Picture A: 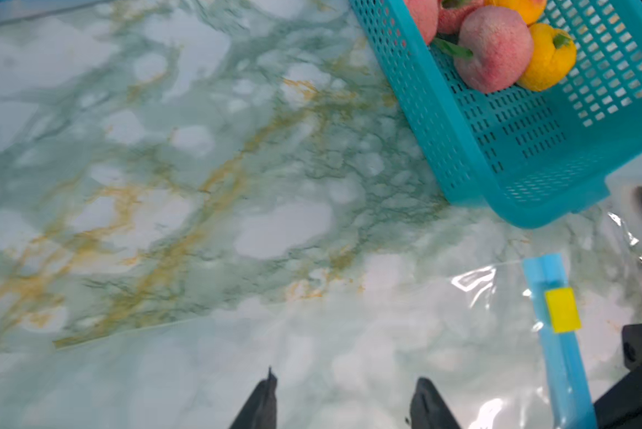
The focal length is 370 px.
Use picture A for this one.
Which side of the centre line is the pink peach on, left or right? Right
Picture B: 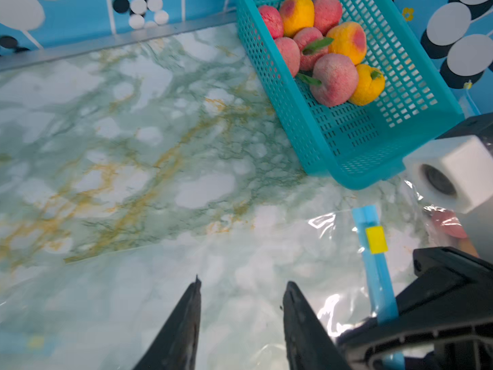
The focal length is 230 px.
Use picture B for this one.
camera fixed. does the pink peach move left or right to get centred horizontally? Left
